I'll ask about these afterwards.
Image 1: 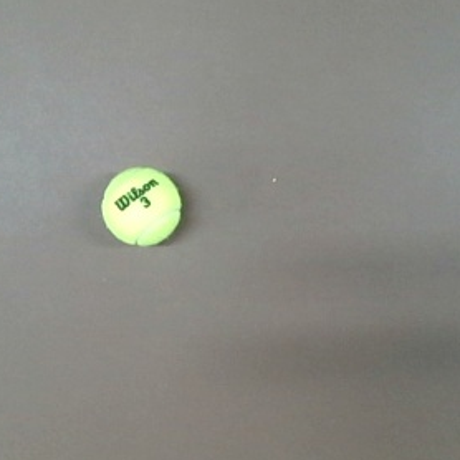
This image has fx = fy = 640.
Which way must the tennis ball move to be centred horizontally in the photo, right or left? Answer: right
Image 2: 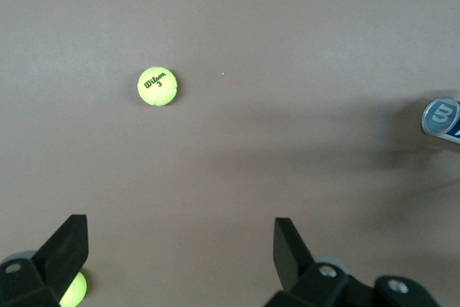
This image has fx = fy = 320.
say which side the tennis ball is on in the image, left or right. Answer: left
